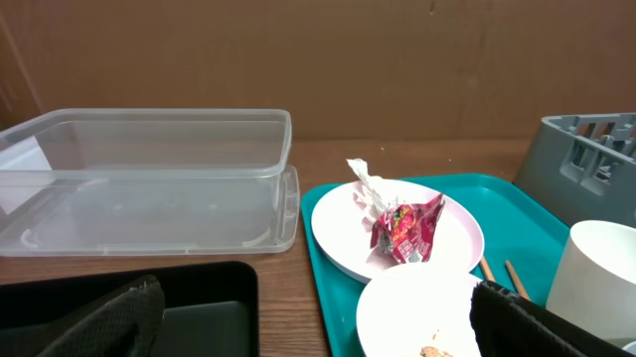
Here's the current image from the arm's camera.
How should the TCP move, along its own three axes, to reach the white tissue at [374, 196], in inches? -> right 2.7 inches; down 4.8 inches; forward 10.9 inches
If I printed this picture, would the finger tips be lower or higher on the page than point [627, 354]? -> higher
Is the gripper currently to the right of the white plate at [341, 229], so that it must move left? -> no
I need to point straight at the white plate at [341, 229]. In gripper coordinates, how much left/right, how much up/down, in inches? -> right 1.0 inches; down 5.7 inches
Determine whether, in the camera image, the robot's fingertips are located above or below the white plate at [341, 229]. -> below
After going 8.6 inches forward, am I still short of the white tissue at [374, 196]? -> yes
